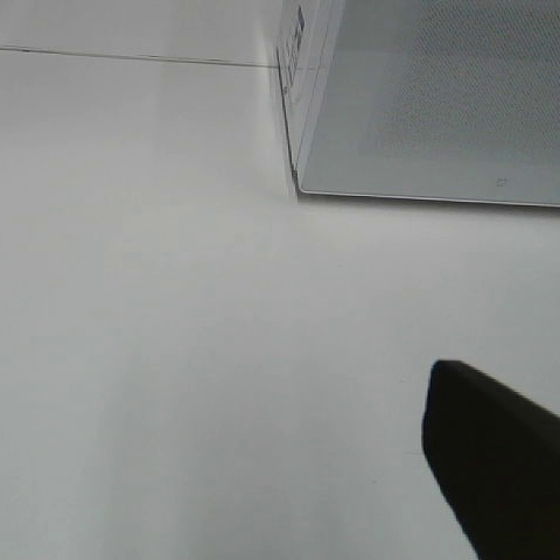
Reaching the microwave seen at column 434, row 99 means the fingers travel 19.5 centimeters to the right, 2.4 centimeters up and 36.8 centimeters forward.
